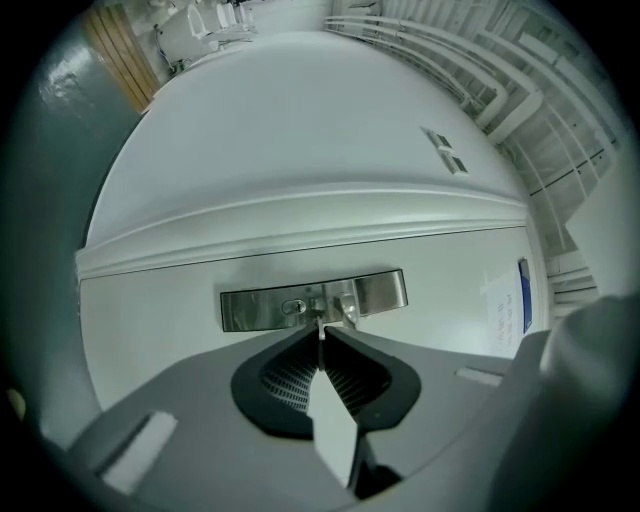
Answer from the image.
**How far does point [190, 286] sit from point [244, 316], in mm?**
~123 millimeters.

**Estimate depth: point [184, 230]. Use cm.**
~22.3 centimeters.

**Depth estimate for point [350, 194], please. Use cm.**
~25.6 centimeters.

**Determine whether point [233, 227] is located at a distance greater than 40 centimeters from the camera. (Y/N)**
N.

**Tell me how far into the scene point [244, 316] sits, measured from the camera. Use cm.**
~21.7 centimeters.

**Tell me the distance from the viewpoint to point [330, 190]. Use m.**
~0.252 meters.

